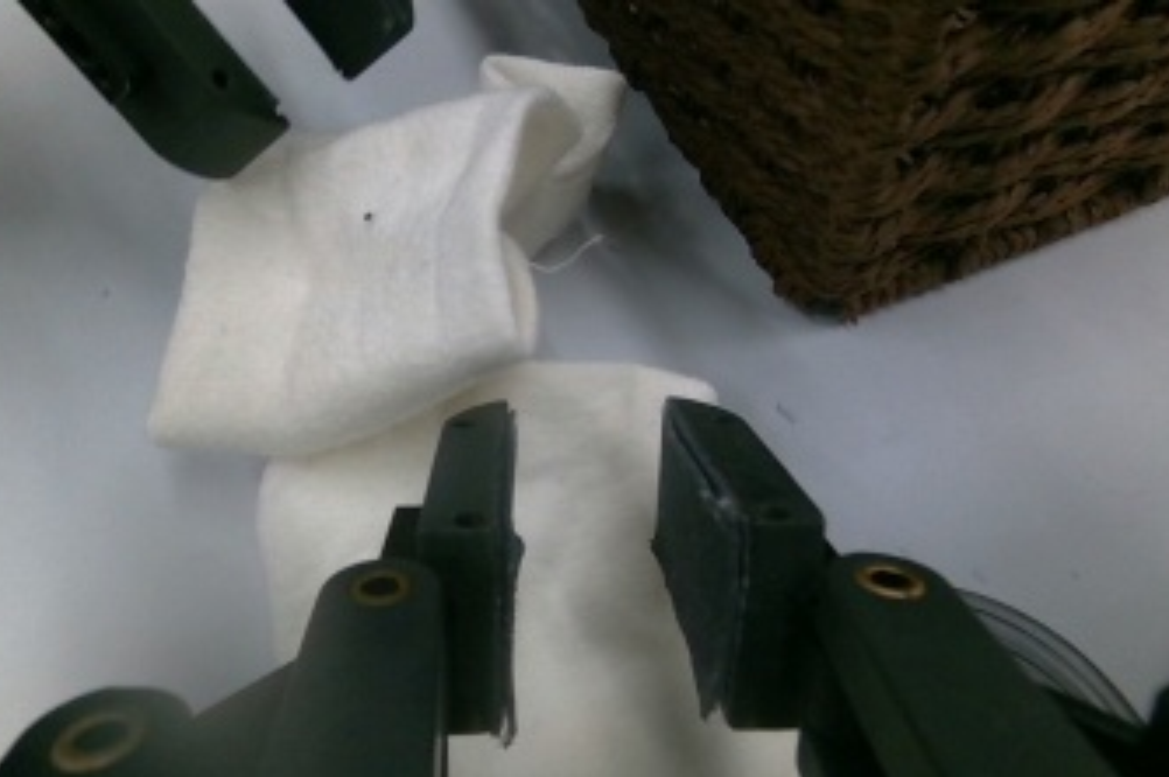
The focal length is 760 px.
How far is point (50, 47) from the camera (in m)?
0.230
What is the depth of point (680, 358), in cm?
15.6
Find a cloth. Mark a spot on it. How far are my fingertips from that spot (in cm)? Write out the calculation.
Where the fingertips would meet: at (580, 463), depth ≈ 11.2 cm
Cloth: at (358, 295), depth ≈ 12.0 cm
Forward = object depth - fingertip depth = 12.0 - 11.2 = 0.8 cm
Right of the fingertips ≈ -3.4 cm
Down from the fingertips ≈ -2.6 cm
Total distance = √(forward² + right² + down²) = √(0.8² + (-3.4)² + (-2.6)²) = 4.4 cm
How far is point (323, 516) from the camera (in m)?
0.131
